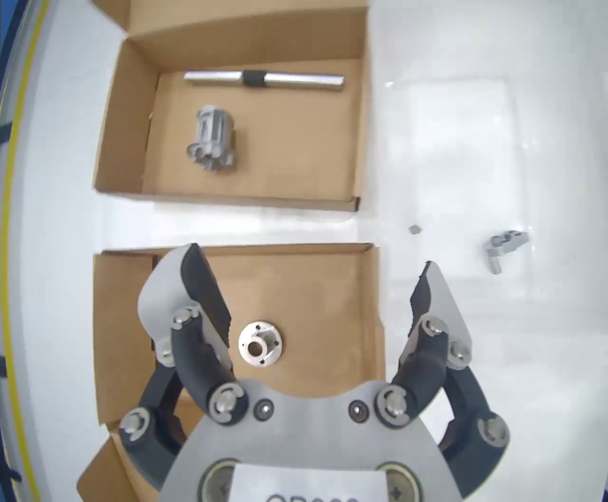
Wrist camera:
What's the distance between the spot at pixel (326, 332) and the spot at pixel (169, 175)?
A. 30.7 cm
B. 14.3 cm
A
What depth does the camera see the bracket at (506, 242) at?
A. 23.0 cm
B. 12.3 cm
A
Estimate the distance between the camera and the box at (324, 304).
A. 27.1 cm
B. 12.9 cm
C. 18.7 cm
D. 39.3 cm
A
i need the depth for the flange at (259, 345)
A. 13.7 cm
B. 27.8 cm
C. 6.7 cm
B
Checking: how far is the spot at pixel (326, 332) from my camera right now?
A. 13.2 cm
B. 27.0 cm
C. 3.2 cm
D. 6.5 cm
B
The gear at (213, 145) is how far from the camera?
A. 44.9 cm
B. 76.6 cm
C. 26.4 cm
C
